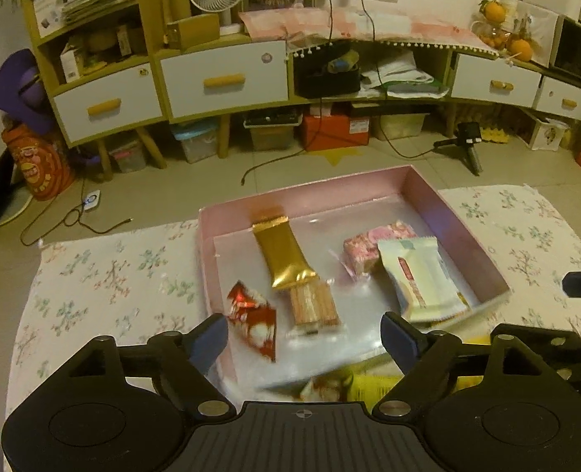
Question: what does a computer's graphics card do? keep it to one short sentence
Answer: it renders the images and video that get shown on the screen.

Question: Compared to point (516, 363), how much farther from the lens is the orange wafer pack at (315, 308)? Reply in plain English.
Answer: Roughly 18.3 centimeters farther from the camera.

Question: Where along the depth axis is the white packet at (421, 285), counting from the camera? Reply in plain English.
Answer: Somewhere near 25.3 centimeters.

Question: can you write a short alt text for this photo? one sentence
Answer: a pink bin holding several small snack packets sits on a patterned tablecloth in front of a black gripper.

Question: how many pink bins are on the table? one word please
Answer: one

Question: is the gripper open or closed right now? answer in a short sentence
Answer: it's open, with a clear gap between its two black fingers.

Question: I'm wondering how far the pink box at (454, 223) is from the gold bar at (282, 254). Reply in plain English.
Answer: Around 18.2 centimeters, point to point.

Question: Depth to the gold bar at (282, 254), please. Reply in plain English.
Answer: The depth is 30.2 centimeters.

